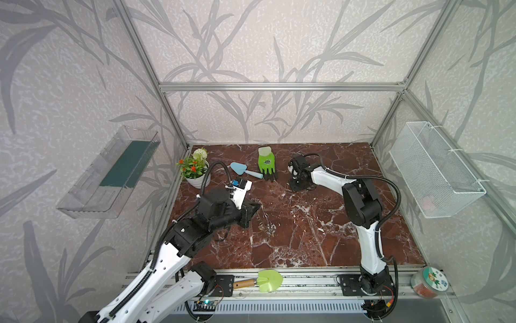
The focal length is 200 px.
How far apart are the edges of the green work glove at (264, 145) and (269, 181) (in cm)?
24.2
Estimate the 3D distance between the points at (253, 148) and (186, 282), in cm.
77.3
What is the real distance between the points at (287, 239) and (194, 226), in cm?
48.5
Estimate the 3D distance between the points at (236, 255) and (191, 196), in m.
0.381
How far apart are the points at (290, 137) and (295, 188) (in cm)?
41.3
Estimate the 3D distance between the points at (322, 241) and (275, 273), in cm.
24.0
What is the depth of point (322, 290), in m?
0.744
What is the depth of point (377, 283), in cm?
64.4
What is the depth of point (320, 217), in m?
0.930
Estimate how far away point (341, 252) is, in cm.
83.4
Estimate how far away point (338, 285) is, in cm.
76.0
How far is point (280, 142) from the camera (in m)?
1.270
